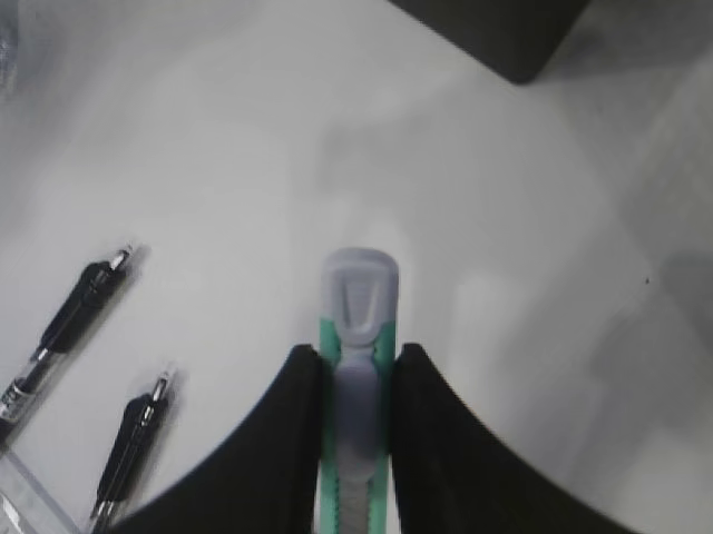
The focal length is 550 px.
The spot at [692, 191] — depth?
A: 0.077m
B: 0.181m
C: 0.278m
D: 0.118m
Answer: B
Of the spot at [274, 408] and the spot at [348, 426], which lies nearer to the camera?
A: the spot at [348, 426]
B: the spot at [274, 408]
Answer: B
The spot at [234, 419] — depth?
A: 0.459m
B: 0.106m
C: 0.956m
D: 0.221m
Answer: D
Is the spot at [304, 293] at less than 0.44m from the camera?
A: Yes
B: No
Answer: A
